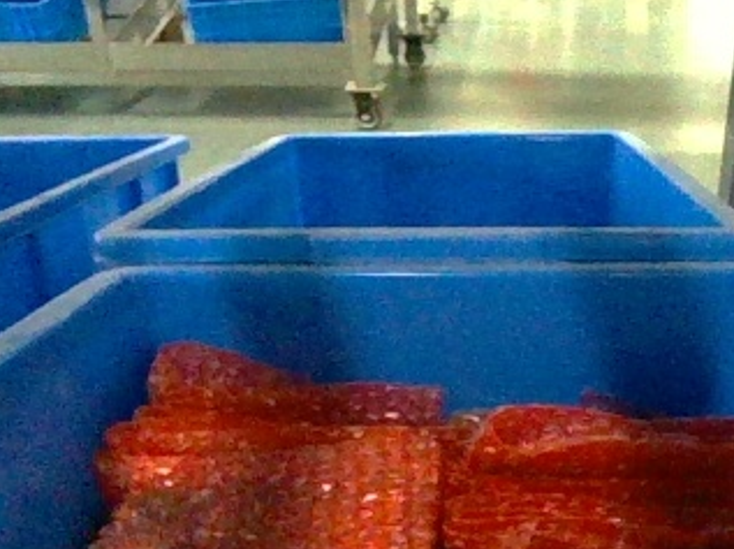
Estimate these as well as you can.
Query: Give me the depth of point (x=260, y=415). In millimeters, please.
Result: 432mm.
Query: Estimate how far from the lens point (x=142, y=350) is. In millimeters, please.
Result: 475mm.
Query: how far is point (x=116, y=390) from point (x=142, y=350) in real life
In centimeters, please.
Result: 3.5cm.
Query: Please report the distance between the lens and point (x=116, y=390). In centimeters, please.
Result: 44.4cm.
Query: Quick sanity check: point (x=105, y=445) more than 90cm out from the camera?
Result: No.
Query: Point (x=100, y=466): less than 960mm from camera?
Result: Yes.
